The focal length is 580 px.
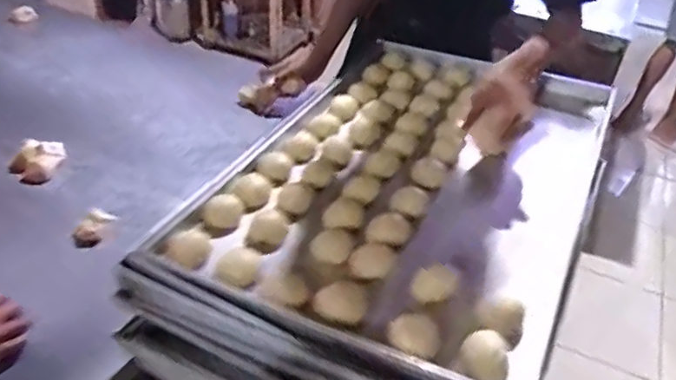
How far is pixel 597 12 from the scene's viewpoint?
100.91 inches

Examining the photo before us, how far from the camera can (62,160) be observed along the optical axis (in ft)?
3.451

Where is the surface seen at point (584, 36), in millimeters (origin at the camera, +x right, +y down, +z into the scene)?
(770, -481, 1776)

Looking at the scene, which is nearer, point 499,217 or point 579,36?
point 499,217

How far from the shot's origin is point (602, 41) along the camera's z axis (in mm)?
1766

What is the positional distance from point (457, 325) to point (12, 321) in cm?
54.1

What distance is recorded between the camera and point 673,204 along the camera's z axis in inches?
97.86

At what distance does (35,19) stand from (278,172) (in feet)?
3.649

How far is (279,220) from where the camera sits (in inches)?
28.65

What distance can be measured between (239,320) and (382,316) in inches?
6.28

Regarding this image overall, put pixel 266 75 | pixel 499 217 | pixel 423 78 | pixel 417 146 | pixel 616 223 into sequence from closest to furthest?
pixel 499 217 < pixel 417 146 < pixel 423 78 < pixel 266 75 < pixel 616 223

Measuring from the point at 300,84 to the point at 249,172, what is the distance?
45.2cm

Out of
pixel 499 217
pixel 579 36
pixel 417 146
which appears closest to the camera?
pixel 499 217

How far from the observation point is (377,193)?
80.8cm

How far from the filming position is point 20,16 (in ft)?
4.965

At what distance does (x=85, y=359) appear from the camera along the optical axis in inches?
34.85

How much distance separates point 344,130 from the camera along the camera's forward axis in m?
0.913

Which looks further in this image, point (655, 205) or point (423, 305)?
point (655, 205)

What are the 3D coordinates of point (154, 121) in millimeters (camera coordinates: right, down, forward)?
(-364, -136, 1167)

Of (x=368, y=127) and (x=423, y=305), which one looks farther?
(x=368, y=127)

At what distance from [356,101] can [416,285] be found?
16.81 inches

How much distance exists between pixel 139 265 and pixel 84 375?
0.342 m

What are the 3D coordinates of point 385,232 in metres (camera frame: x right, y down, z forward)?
(0.060, 0.052, 0.725)
